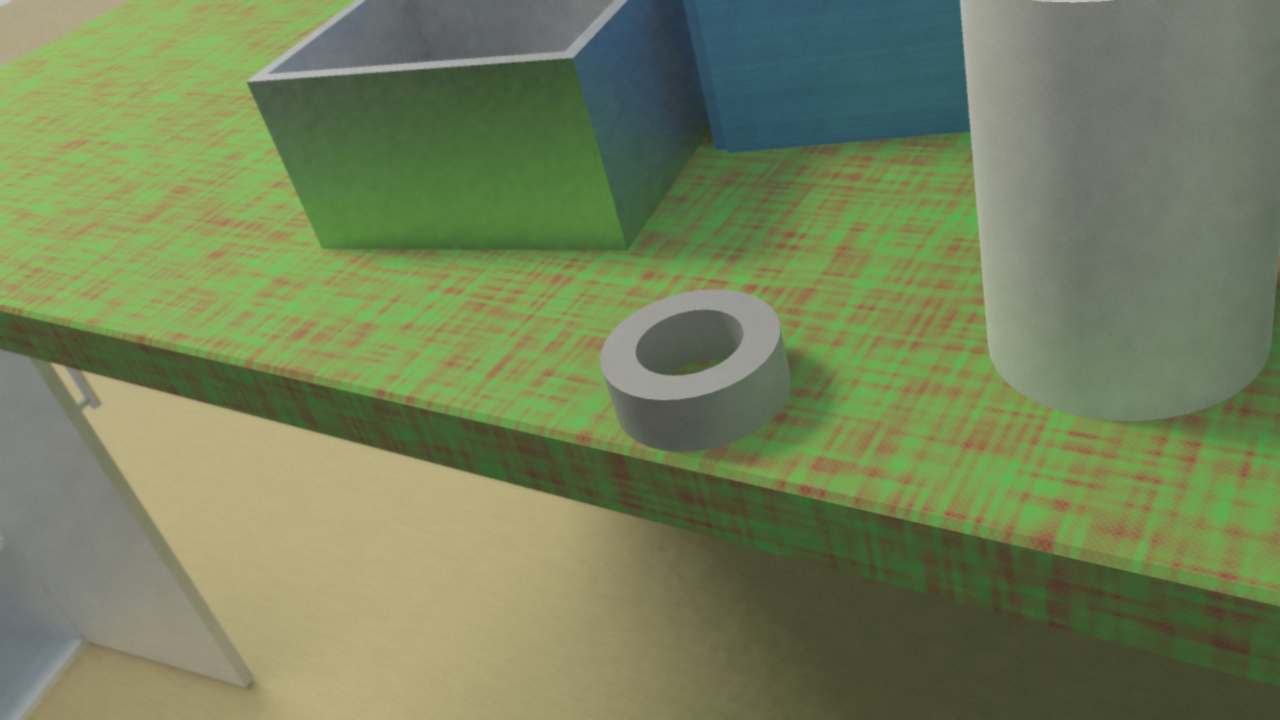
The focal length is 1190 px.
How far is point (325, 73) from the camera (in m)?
0.438
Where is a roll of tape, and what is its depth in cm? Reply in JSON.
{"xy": [706, 395], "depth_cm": 32.2}
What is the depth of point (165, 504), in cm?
159.5
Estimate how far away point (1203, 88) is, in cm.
25.0
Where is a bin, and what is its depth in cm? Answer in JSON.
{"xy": [486, 122], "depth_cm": 42.1}
